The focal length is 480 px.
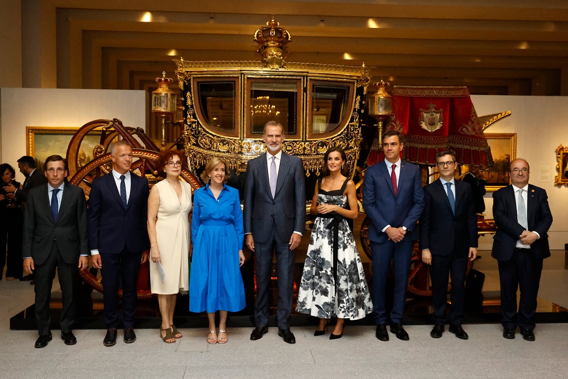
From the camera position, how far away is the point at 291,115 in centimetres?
435

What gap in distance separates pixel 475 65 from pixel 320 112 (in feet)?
32.3

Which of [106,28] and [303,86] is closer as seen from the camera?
[303,86]

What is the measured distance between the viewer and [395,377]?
300 cm

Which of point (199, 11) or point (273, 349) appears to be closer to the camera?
point (273, 349)

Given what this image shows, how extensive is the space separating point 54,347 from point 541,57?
42.4ft

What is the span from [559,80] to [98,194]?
13528 mm

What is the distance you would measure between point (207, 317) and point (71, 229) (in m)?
1.26

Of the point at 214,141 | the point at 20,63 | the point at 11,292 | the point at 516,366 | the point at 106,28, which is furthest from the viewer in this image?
the point at 106,28

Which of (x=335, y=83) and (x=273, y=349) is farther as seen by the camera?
(x=335, y=83)

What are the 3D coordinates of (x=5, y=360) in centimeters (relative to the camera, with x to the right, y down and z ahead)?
(-189, 116, 324)

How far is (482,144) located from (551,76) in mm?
10759

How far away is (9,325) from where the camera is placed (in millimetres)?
3924

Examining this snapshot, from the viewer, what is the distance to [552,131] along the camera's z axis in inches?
318

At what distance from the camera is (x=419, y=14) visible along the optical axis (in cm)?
845

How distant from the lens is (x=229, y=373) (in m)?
3.04

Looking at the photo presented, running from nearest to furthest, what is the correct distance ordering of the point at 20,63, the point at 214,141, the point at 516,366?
1. the point at 516,366
2. the point at 214,141
3. the point at 20,63

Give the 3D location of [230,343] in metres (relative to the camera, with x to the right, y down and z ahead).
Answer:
(-0.39, 1.15, 3.54)

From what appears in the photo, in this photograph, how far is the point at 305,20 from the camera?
8.94 metres

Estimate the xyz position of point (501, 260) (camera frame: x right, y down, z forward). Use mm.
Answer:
(1668, 549, 3662)

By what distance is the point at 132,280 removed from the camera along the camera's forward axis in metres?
3.58

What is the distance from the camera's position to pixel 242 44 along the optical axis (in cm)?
1034

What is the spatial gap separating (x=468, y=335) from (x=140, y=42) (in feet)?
30.3
